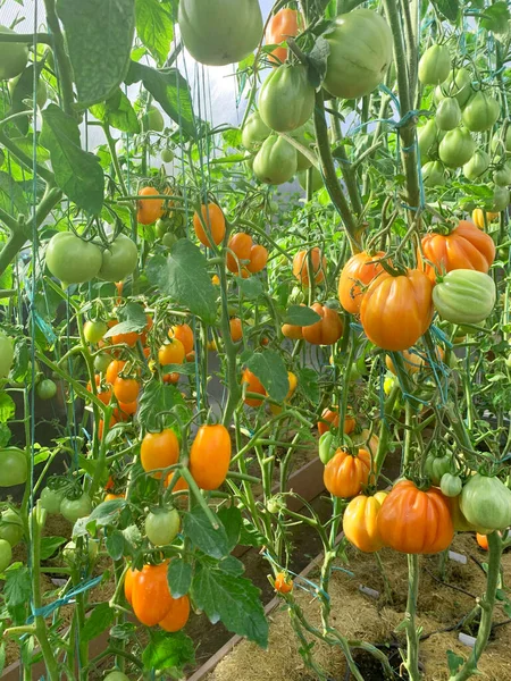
Q: Please tell me whether the green tomato seen at <358, 53> or the surface at <88, 11> is farther from the camera.
A: the green tomato seen at <358, 53>
Q: What's the 3D distance the green leaf seen at <72, 160> to the green tomato seen at <358, 53>? Report lengths in millimetres. Roughly is fine.
A: 297mm
Q: What depth would a depth sensor at the camera report for the ripe tomato seen at <398, 309>? Report lengths in millimetres. Roughly is fine.
A: 811mm
Q: How far does the ripe tomato seen at <398, 309> sit from the surface at <88, 11>? Report lengths in millimetres. Roughly is fine.
A: 422mm
Q: The surface at <212, 14> and the surface at <51, 140>: distance? Report lengths in millimetres. Roughly is fine.
A: 193mm
Q: Are the camera and the green leaf seen at <72, 160> more than 300mm apart? (Y/N)
A: Y
Q: Is the gap between the camera and the surface at <51, 140> smaller than 1800mm? (Y/N)
A: Y
Q: Tell me the distance from the camera to the surface at <57, 132>. Report lengths in millimetres. Roughly is fine.
A: 721mm
